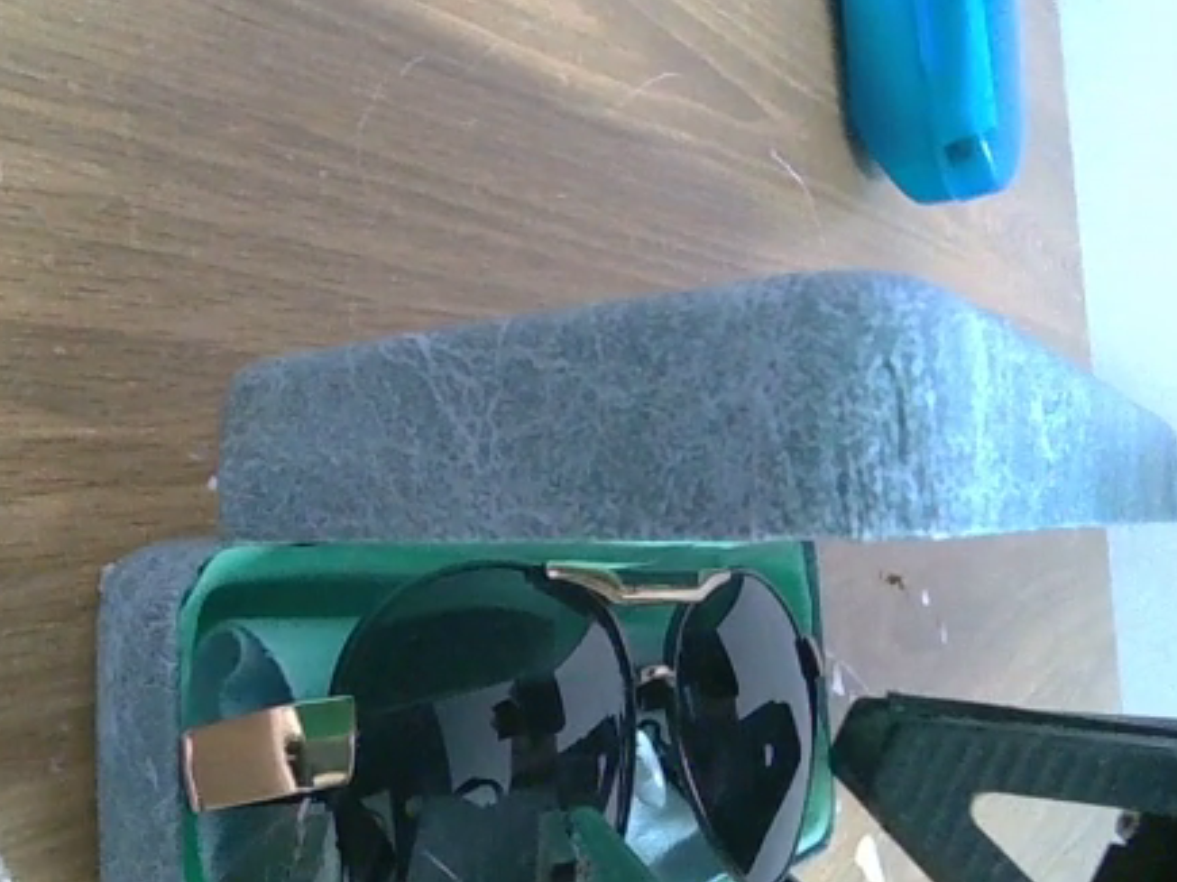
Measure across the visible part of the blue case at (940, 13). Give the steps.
Actual span ≈ 4.7 cm
Edge pixels: (842, 24), (1015, 6)
Apparent span = √((1015 − 842)² + (24 − 6)²) = 174 px
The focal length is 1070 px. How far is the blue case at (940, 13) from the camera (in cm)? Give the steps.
Distance from the camera = focal length × actual span / apparent span = 1070 × 4.7 / 174 = 28.9 cm
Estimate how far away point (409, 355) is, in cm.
8.3
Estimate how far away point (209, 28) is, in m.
0.130
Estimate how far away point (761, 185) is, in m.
0.256
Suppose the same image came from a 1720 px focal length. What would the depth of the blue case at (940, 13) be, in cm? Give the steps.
Distance from the camera = focal length × actual span / apparent span = 1720 × 4.7 / 174 = 46.5 cm
